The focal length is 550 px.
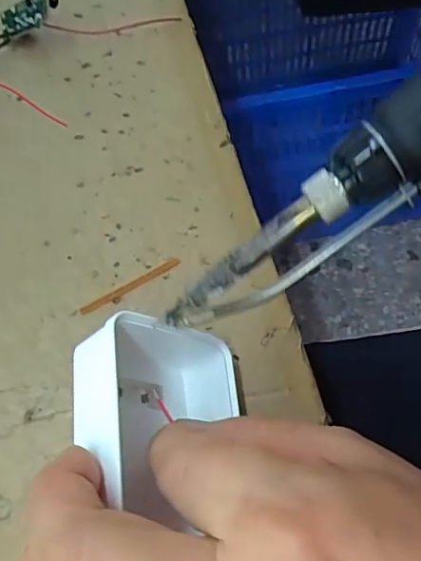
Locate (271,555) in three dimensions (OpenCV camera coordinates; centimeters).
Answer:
(1.2, 5.5, 10.7)

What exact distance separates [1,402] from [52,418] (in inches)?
0.89

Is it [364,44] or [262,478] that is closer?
[262,478]

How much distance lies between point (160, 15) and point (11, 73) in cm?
8.8

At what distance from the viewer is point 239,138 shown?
0.868 metres

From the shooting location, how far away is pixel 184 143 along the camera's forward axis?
0.273m

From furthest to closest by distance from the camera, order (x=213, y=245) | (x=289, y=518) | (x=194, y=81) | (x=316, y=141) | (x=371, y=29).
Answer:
(x=371, y=29)
(x=316, y=141)
(x=194, y=81)
(x=213, y=245)
(x=289, y=518)

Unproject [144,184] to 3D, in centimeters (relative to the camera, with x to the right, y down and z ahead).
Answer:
(-3.1, -4.5, 26.3)

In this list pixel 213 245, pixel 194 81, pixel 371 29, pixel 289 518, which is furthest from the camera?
pixel 371 29

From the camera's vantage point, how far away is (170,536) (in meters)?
0.121

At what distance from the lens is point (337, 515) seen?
112 millimetres

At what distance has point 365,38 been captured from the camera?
50.70 inches

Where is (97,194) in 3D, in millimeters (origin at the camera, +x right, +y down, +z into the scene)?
(-53, -40, 263)

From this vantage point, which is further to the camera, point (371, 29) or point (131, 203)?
point (371, 29)

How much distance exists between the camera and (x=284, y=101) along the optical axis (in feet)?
2.596

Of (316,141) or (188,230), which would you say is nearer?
(188,230)

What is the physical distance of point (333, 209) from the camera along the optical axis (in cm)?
14.9

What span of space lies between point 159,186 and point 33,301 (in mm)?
77

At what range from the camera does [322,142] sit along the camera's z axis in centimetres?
88.2

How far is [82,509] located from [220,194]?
0.166m

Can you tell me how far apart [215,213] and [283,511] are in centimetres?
16.1

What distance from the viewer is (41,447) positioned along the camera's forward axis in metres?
0.210
